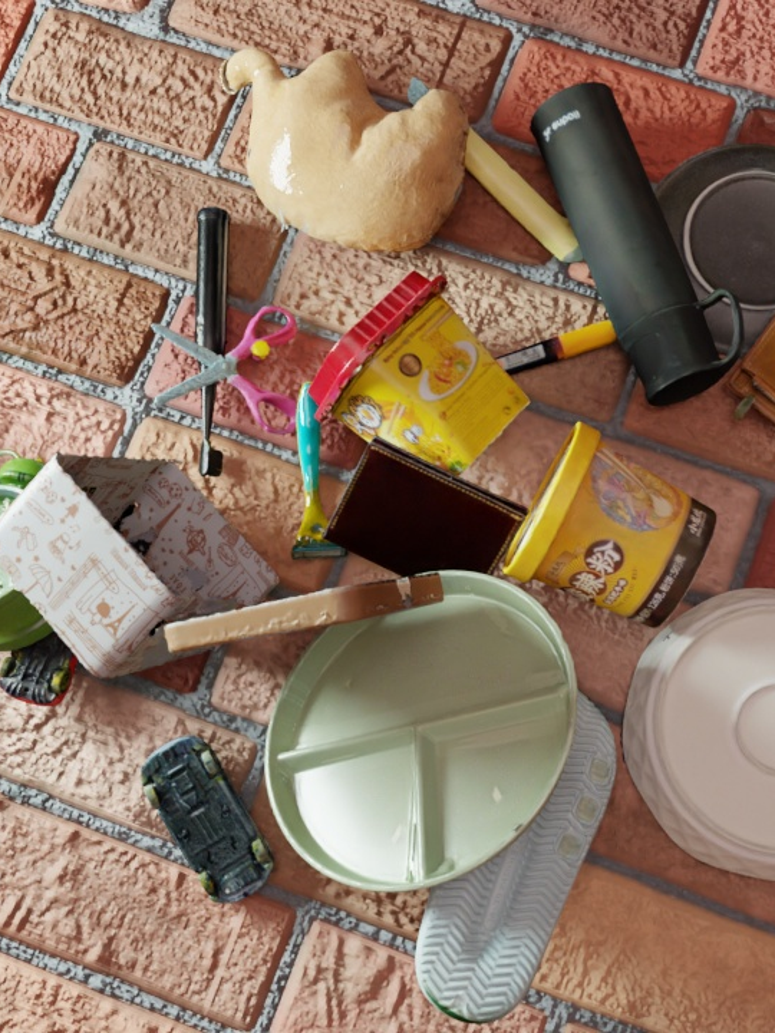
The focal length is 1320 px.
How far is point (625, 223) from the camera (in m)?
0.944
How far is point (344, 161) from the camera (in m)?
0.968
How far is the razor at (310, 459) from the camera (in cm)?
97.7
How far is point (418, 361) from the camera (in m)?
0.885
